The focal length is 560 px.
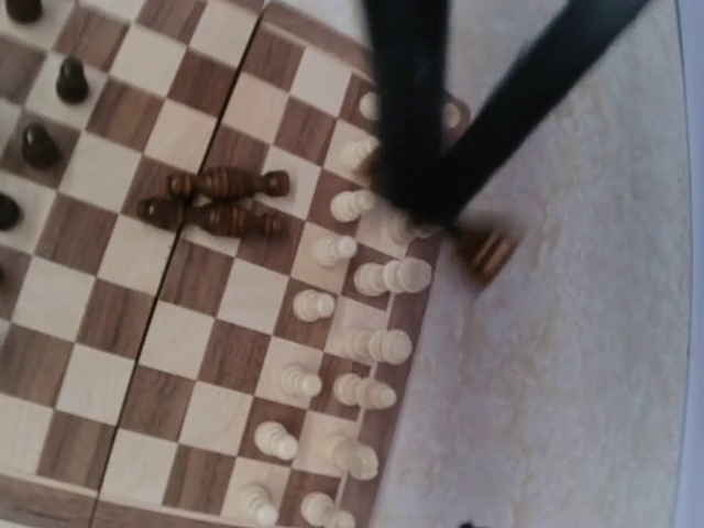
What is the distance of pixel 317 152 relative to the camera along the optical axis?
0.294 metres

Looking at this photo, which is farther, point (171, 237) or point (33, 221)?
point (171, 237)

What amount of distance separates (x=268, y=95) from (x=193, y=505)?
0.681 ft

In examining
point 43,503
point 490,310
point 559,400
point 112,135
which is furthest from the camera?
point 559,400

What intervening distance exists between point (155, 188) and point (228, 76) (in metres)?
0.070

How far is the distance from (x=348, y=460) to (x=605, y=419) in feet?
0.871

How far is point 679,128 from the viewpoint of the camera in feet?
1.665

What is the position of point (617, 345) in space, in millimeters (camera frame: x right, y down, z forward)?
(223, 67, 433)

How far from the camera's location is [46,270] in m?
0.229

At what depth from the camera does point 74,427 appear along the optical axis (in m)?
0.228

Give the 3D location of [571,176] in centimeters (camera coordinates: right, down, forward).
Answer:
(17.7, -6.9, 42.1)

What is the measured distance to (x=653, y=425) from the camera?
1.484 feet

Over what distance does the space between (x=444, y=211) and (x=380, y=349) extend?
149 mm

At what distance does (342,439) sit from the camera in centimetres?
27.7

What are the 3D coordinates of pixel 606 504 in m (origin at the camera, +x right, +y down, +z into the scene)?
(0.215, 0.198, 0.418)

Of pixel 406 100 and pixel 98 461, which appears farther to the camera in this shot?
pixel 98 461

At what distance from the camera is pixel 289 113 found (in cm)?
28.8

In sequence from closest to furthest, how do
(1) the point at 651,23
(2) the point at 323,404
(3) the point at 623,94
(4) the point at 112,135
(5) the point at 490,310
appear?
(4) the point at 112,135 → (2) the point at 323,404 → (5) the point at 490,310 → (3) the point at 623,94 → (1) the point at 651,23

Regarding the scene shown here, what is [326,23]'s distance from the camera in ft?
1.080

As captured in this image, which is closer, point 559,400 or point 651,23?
point 559,400

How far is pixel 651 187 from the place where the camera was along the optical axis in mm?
474

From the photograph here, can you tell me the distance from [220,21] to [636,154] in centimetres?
37.9

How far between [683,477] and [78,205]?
577 mm
